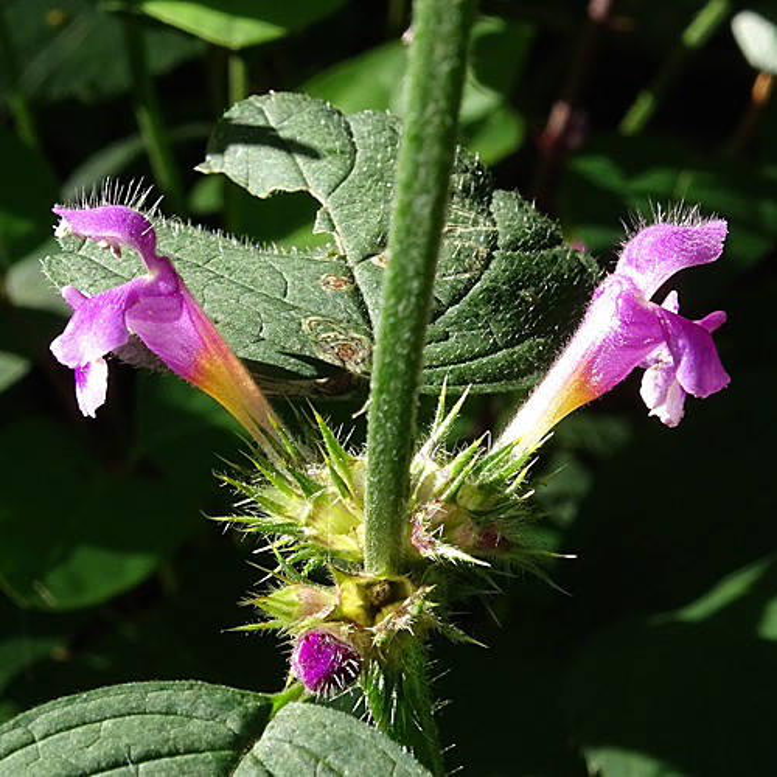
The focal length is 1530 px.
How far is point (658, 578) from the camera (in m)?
0.14
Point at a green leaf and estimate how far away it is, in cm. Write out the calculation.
Position in the image: (344, 282)
Endpoints: (69, 240), (581, 300)
Apparent size = sqrt((581 - 69)^2 + (300 - 240)^2) = 516 px
Physical size: about 3.1 cm
Depth = focal length * physical size / apparent size = 1530 * 3.1 / 516 = 9.2 cm
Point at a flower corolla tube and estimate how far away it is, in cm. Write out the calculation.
Position in the image: (634, 336)
Endpoints: (522, 454), (724, 224)
Apparent size = sqrt((724 - 522)^2 + (454 - 224)^2) = 306 px
Physical size: about 1.7 cm
Depth = focal length * physical size / apparent size = 1530 * 1.7 / 306 = 8.5 cm
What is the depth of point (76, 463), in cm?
13.2
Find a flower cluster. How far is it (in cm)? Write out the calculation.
Position in the image: (443, 485)
Endpoints: (84, 411), (728, 378)
Apparent size = sqrt((728 - 84)^2 + (411 - 378)^2) = 645 px
Physical size: about 3.4 cm
Depth = focal length * physical size / apparent size = 1530 * 3.4 / 645 = 8.1 cm
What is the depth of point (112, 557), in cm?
12.5
